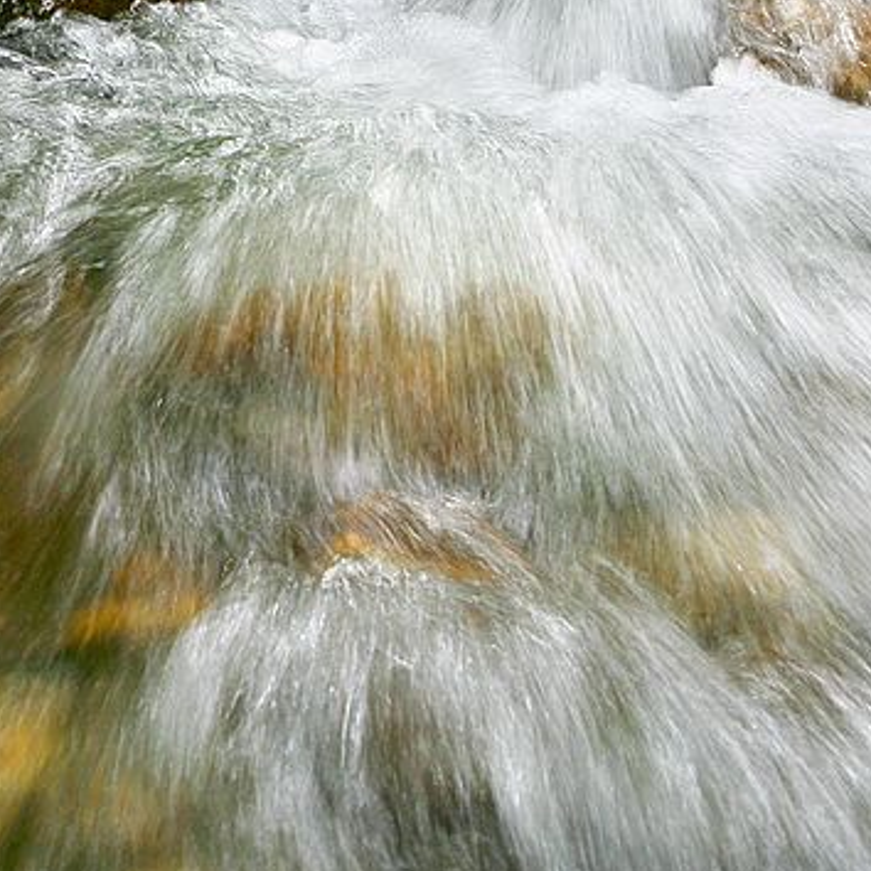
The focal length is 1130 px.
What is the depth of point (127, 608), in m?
1.842
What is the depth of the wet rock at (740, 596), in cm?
190.4
